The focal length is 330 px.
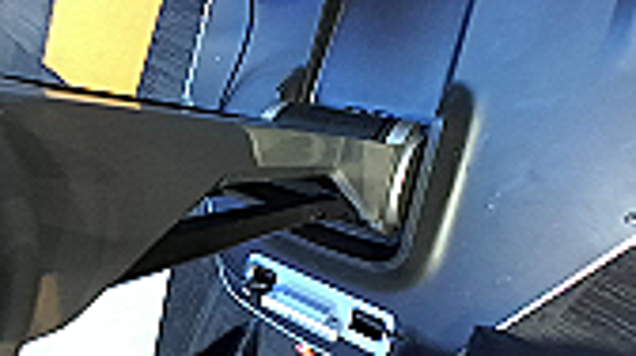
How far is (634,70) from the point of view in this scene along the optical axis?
0.985ft

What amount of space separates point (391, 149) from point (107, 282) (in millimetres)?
249

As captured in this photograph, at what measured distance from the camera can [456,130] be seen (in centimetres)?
36.2

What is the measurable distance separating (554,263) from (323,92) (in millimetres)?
337

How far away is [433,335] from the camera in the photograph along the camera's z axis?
371 mm

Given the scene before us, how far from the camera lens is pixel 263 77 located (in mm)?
499

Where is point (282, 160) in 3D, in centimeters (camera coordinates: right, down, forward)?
(-1.6, -1.2, 19.3)

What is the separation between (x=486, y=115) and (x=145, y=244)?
352 mm

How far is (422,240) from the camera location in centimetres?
37.1

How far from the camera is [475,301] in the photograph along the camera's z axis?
1.154 feet

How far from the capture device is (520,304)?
0.333 m

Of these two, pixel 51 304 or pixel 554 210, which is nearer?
pixel 51 304

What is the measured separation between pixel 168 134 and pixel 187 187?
0.025 metres

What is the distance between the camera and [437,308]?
369mm

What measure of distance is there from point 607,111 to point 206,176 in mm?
369

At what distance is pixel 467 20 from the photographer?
38.2 centimetres

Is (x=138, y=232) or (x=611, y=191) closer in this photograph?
(x=138, y=232)

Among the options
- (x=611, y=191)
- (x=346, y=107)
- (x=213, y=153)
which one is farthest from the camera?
(x=346, y=107)

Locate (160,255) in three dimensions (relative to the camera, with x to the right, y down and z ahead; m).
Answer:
(-0.065, 0.033, 0.146)

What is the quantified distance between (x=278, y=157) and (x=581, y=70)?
1.064 ft

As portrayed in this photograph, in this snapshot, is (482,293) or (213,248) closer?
(213,248)

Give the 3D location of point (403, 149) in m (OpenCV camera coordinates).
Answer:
(0.091, -0.030, 0.320)

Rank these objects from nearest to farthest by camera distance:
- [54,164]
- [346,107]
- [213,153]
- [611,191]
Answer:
1. [54,164]
2. [213,153]
3. [611,191]
4. [346,107]
